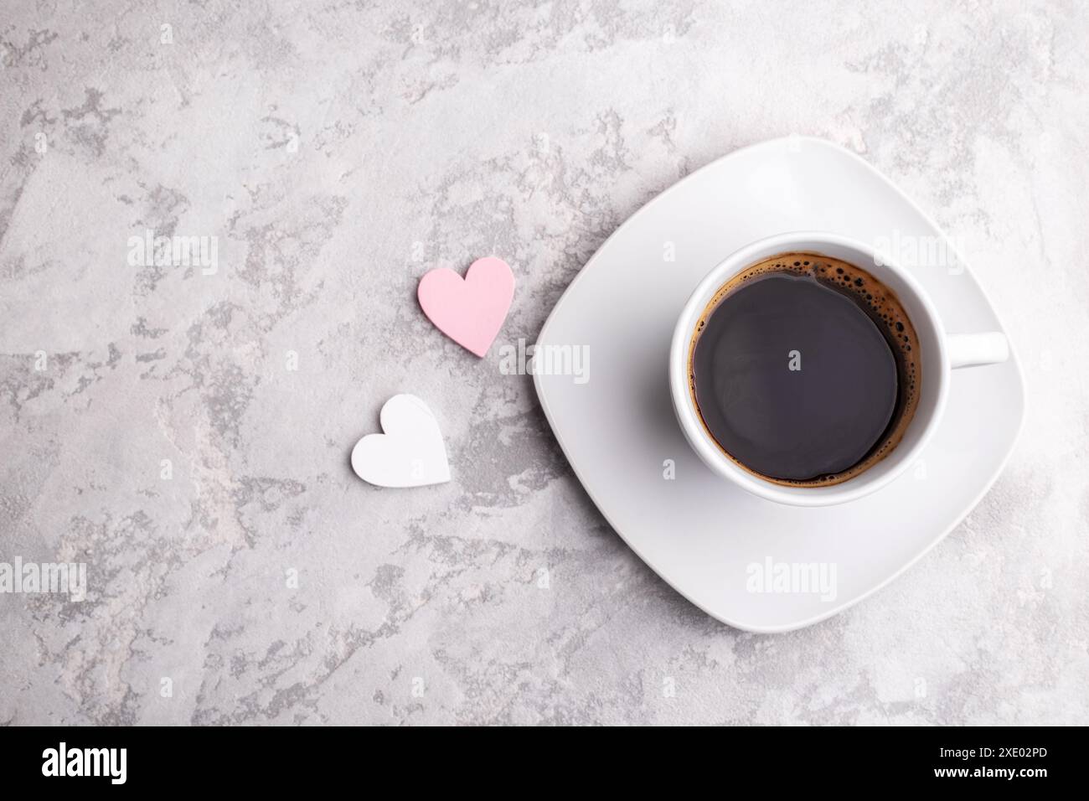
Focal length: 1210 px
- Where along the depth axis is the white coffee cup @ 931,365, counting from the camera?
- Estimated at 32.3 centimetres.
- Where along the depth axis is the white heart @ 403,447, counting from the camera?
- Estimated at 40.0 centimetres.
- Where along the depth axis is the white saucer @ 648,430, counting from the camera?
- Estimated at 37.1 centimetres.
